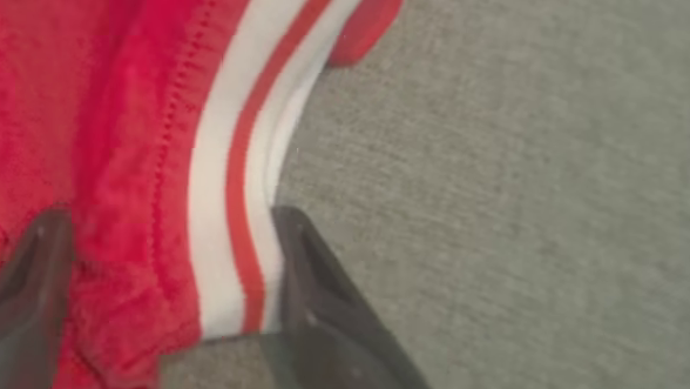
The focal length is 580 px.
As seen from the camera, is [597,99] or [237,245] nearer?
[237,245]

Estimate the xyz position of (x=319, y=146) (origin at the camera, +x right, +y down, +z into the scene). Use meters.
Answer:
(-0.005, -0.009, 0.109)

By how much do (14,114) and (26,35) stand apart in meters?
0.014

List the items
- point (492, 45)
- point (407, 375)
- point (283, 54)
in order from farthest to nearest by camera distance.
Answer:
point (492, 45), point (283, 54), point (407, 375)

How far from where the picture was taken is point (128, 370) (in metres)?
0.082

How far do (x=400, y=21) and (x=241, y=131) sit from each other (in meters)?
0.049

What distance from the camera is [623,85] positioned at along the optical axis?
14.2 cm

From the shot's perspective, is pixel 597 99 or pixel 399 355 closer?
pixel 399 355

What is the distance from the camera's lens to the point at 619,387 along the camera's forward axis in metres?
0.112

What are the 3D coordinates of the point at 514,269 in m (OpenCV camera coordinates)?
(0.029, 0.013, 0.113)

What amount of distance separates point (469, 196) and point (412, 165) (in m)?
0.012

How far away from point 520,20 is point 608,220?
0.153 ft

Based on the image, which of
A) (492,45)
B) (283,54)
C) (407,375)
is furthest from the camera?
(492,45)

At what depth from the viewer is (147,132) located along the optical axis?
0.087 meters

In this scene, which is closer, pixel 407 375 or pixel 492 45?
pixel 407 375

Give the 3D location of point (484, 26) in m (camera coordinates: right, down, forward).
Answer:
(0.029, -0.036, 0.135)

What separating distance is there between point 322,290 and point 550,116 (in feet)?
0.226

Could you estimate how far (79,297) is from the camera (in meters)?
0.082

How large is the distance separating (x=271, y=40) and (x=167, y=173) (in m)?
0.028

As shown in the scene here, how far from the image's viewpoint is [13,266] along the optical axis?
0.247 feet

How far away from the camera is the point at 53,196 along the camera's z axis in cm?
8.7

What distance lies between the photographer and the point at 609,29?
0.485ft

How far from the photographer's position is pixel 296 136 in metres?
0.108
